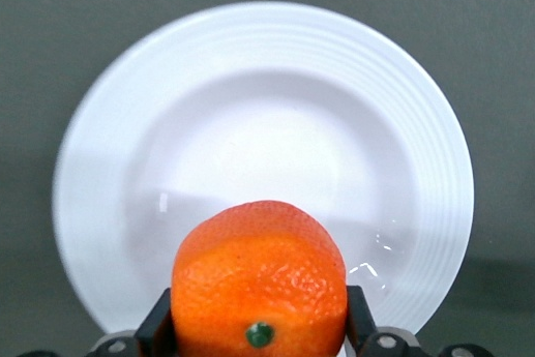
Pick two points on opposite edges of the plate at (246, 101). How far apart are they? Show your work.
Real size: about 21.6 cm
Edge pixels: (56, 167), (470, 167)
Size in the image = 470 - 56 = 414 px
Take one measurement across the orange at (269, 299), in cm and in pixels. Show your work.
Real size: about 5.8 cm
Edge pixels: (171, 299), (346, 299)
Size in the image = 346 - 171 = 175 px
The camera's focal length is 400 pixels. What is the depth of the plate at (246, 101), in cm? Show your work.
Distance = focal length * real size / size in the image = 400 * 21.6 / 414 = 20.9 cm
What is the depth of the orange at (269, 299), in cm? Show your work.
Distance = focal length * real size / size in the image = 400 * 5.8 / 175 = 13.3 cm
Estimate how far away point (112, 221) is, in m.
0.211
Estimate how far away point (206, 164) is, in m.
0.222
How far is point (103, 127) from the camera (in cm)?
19.7
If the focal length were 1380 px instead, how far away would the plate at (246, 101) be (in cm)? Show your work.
Distance = focal length * real size / size in the image = 1380 * 21.6 / 414 = 72.0 cm
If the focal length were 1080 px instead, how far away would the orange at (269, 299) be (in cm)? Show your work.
Distance = focal length * real size / size in the image = 1080 * 5.8 / 175 = 35.8 cm
